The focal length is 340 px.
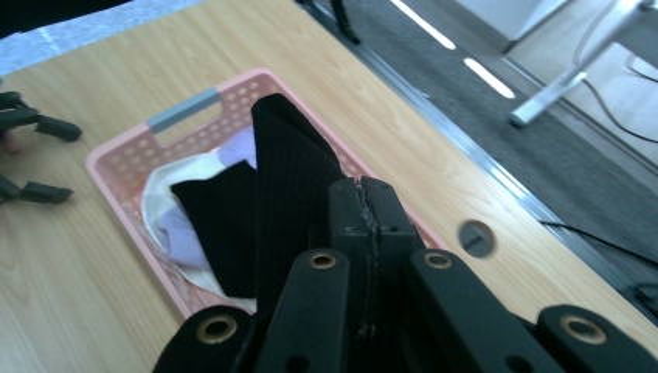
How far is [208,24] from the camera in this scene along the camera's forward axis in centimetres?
51.4

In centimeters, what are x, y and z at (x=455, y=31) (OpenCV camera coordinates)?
(57.0, -69.2, 150.6)

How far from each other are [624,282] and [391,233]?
1.354 metres

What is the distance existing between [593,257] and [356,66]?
106.3 centimetres

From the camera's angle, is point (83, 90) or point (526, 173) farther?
point (526, 173)

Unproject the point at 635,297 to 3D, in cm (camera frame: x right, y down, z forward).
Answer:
(92.5, 33.6, 101.1)

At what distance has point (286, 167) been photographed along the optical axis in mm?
144

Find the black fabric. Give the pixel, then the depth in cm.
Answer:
(290, 187), 14.1 cm

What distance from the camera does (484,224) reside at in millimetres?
421

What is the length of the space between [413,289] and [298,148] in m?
0.091

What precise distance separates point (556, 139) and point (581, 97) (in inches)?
9.60

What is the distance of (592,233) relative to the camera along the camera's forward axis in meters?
1.112

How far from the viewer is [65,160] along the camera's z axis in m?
0.393

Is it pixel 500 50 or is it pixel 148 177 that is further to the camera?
pixel 500 50

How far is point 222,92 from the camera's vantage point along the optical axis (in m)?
0.364

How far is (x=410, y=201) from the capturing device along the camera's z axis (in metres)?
0.423

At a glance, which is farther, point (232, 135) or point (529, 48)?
point (529, 48)

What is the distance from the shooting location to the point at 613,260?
1.076m
